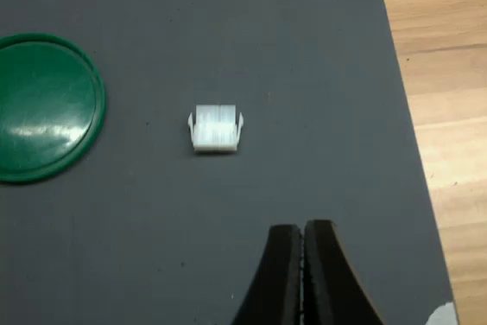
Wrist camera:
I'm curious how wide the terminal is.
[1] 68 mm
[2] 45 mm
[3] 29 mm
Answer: 3
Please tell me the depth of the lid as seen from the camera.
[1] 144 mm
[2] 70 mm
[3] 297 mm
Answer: 3
